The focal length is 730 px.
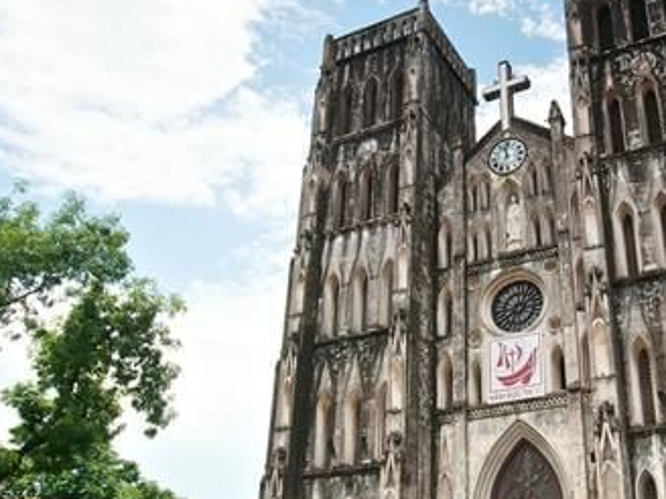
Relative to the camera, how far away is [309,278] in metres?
23.2

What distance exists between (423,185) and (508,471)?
9.42 meters

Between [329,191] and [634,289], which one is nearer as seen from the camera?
[634,289]

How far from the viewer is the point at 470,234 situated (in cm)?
2182

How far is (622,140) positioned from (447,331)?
7.45 metres

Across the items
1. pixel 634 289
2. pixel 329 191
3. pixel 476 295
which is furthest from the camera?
pixel 329 191

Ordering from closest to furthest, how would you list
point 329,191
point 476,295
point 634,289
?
point 634,289 → point 476,295 → point 329,191

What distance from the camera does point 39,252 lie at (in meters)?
20.9

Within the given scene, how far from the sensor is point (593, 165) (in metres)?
19.4

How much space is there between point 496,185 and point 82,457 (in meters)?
13.6

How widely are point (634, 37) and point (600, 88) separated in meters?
2.33

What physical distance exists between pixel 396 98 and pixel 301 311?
8.50 meters

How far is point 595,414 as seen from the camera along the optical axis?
1584cm

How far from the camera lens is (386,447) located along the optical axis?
61.0 ft

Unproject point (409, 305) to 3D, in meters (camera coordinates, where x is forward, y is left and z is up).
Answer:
(20.32, -2.22, -1.55)

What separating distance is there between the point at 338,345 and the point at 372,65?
10822mm

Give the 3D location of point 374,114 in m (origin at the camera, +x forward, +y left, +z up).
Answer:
(26.17, -1.66, 4.66)

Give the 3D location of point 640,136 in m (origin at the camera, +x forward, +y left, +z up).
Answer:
(19.56, -8.68, 3.24)

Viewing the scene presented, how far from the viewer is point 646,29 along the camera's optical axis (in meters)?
21.6

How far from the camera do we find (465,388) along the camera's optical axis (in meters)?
19.2

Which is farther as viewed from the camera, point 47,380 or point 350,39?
point 350,39

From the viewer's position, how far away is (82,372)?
2024 cm
